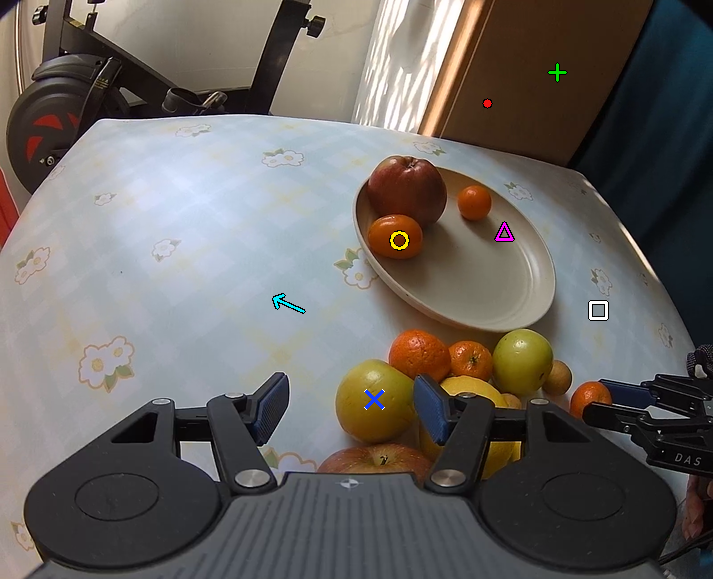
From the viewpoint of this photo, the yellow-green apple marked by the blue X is 0.16 metres away.
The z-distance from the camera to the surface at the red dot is 0.42 metres.
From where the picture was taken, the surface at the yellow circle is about 0.25 metres away.
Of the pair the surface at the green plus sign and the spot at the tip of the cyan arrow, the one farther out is the surface at the green plus sign.
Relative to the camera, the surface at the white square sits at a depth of 0.30 metres.
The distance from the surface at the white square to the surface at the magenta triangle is 0.14 metres.
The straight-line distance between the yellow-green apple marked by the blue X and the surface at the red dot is 0.49 metres.
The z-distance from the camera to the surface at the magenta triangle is 0.32 metres.
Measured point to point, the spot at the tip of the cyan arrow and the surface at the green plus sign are 0.55 metres apart.
